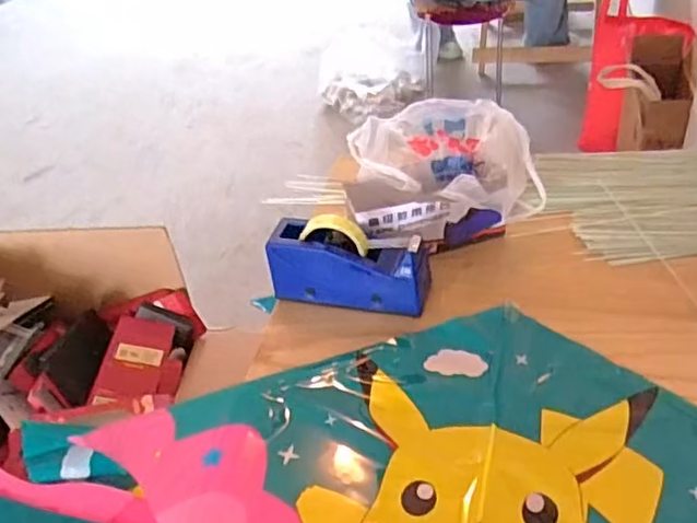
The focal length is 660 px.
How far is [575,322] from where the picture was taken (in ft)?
2.749

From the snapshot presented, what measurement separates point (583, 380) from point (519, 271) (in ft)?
0.688

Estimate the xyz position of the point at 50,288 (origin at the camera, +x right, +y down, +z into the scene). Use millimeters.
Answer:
(-535, 48, 1180)

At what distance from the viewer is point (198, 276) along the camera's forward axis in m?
1.763

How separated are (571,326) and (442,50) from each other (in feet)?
6.949

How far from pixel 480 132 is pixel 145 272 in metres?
0.633

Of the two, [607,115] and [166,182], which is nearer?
[607,115]

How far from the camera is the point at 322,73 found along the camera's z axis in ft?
8.421

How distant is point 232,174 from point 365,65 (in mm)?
762

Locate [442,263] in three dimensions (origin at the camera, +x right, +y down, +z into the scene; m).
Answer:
(0.133, 0.002, 0.924)

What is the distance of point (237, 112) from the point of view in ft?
8.385

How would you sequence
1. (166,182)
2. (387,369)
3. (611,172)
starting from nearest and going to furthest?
(387,369), (611,172), (166,182)

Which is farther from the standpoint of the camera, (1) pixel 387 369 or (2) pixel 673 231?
(2) pixel 673 231

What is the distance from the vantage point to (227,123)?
2483 mm

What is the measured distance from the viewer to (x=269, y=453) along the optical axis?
2.338 feet

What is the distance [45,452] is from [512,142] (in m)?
0.790

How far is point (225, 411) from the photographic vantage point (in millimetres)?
769

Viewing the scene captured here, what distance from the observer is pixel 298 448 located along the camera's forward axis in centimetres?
71.3

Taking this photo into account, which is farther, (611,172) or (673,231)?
(611,172)

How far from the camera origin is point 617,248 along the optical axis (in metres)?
0.892

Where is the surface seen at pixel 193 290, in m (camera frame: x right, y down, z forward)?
(-0.401, 0.075, 1.703)

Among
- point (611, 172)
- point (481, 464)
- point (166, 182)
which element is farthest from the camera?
point (166, 182)

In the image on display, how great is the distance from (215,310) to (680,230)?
1.100 m
